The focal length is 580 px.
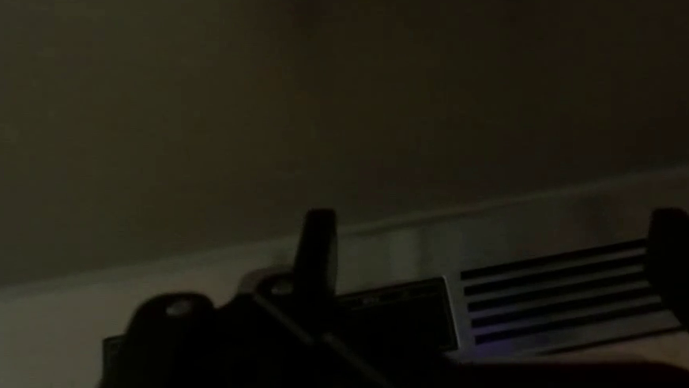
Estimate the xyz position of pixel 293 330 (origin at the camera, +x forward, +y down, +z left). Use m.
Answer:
(0.104, 0.024, 0.009)

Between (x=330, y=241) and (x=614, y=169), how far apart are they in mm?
157

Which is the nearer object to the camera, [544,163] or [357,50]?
[357,50]

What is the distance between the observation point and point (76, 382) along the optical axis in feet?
0.829

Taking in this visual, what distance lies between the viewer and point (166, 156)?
211 millimetres

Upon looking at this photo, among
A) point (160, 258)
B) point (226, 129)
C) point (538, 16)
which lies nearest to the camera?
point (538, 16)

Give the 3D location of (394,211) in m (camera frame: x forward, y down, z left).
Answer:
(0.248, 0.007, -0.022)

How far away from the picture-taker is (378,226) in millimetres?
252

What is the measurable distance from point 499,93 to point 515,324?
95mm

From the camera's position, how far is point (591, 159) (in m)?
0.234

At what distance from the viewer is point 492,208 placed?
248 millimetres

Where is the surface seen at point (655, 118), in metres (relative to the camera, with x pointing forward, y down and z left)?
(0.218, -0.030, -0.122)

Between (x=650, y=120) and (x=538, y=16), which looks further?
(x=650, y=120)

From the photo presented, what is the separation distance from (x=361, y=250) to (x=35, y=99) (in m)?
0.133

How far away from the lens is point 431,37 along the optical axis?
0.181m

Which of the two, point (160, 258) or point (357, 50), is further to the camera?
point (160, 258)

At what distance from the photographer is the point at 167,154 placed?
8.26 inches

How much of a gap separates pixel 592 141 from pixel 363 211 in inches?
3.87

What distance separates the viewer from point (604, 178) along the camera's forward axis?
0.801ft

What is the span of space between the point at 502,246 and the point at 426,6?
11.4cm

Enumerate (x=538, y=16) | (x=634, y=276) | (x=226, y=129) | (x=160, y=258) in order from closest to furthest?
(x=538, y=16) < (x=226, y=129) < (x=634, y=276) < (x=160, y=258)

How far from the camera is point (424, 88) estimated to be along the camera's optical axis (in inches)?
7.73

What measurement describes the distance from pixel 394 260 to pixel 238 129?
0.292ft
